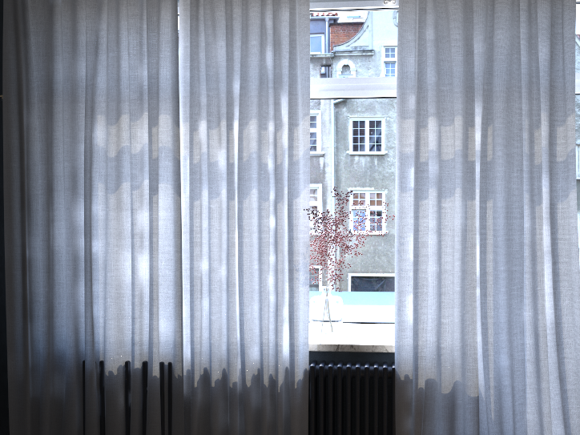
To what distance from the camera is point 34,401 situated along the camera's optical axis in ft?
12.4

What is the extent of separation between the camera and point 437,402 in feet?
11.4

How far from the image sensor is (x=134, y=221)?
369 centimetres

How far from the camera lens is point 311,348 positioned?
12.1ft

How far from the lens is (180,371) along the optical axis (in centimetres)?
362

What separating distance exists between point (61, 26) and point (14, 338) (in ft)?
5.41

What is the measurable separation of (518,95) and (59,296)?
254 cm

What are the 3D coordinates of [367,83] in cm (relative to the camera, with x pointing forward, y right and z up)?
(389, 42, 73)

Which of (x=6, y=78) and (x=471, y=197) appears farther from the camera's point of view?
(x=6, y=78)

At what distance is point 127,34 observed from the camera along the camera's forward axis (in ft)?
12.2

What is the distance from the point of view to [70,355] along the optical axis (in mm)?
3715

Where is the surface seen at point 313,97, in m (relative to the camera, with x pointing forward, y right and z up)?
(3.93, 0.13, 0.66)

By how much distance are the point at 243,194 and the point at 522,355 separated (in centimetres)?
157

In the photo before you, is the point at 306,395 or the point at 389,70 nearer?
the point at 306,395

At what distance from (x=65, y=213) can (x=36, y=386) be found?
3.09ft

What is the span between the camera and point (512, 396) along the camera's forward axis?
134 inches

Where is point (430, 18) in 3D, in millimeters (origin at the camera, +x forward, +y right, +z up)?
(3496, 688, 969)

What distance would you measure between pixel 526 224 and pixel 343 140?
110cm

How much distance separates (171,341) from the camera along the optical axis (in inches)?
145

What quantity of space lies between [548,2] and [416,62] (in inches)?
27.3

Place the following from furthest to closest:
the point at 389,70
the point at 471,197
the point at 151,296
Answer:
the point at 389,70
the point at 151,296
the point at 471,197

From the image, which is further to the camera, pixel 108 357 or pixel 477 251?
pixel 108 357

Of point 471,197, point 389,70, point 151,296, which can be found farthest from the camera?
point 389,70
